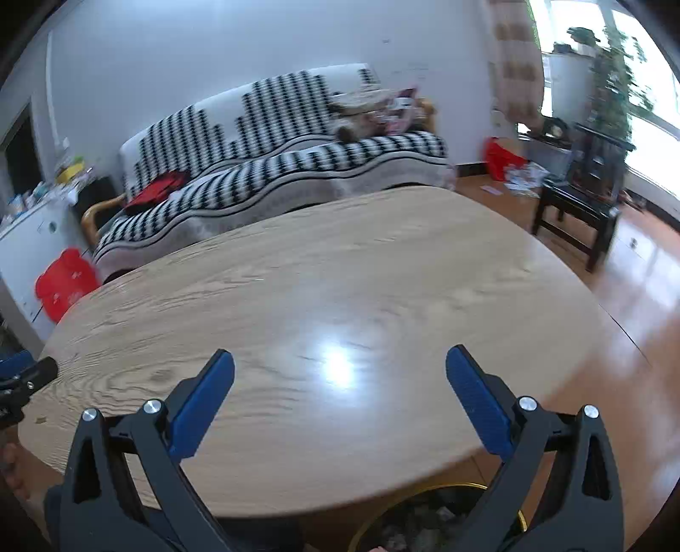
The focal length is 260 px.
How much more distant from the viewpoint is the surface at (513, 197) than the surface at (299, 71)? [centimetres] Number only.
36.1

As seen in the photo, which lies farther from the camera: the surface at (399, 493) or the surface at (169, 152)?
surface at (169, 152)

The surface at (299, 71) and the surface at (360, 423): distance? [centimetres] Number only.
162.8

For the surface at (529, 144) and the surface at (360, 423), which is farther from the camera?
surface at (529, 144)

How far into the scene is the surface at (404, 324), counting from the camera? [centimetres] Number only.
26.9

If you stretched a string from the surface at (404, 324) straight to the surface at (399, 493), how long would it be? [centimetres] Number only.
17.1

